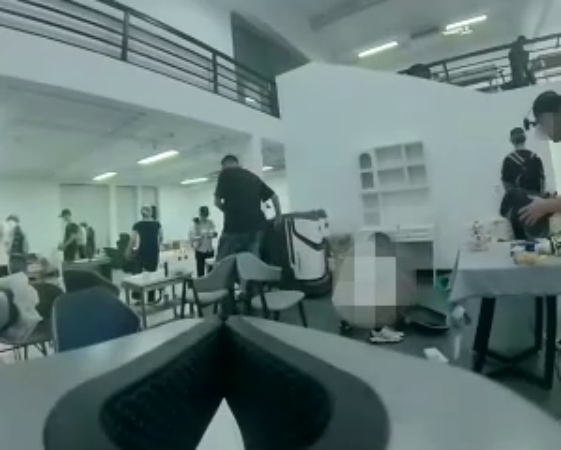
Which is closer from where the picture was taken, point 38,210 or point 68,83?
point 68,83

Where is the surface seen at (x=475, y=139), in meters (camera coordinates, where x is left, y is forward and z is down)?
(-3.155, 4.096, -1.219)

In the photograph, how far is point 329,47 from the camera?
8867mm

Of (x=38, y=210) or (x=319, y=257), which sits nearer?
(x=319, y=257)

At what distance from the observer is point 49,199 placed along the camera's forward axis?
18.092 feet

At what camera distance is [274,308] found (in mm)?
2398

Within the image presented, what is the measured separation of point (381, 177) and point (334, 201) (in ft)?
3.042

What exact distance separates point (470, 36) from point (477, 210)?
7.777m

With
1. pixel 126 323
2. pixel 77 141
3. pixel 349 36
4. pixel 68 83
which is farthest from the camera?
pixel 349 36

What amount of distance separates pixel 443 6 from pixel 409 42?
71.19 inches

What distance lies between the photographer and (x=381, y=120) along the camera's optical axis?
465.4cm

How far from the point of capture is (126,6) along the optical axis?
279.8cm

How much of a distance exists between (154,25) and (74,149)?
2781 millimetres

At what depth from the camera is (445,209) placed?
14.246ft

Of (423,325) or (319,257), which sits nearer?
(423,325)

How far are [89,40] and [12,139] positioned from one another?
2.422 m

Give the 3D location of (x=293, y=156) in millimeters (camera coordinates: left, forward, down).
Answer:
(-281, 5471, -1326)

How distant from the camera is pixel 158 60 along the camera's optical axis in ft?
10.642

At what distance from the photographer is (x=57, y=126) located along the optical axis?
3237 mm

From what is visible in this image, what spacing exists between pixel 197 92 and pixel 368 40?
7.942 m

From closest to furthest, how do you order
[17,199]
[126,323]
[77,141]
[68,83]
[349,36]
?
1. [126,323]
2. [68,83]
3. [77,141]
4. [17,199]
5. [349,36]

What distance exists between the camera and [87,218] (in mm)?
6171

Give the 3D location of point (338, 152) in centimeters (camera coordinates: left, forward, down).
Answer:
(-107.7, 504.9, -127.5)
